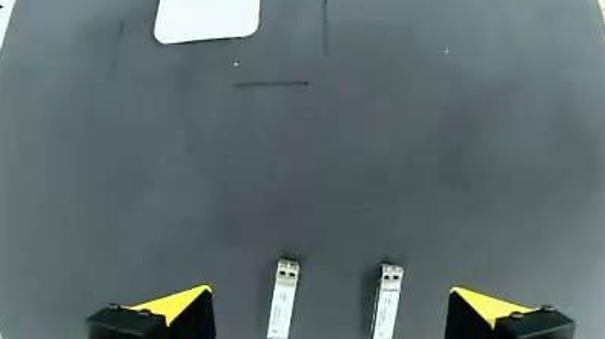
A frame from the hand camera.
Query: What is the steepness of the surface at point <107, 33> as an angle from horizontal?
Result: 0 degrees
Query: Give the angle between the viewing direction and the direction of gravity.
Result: 4 degrees
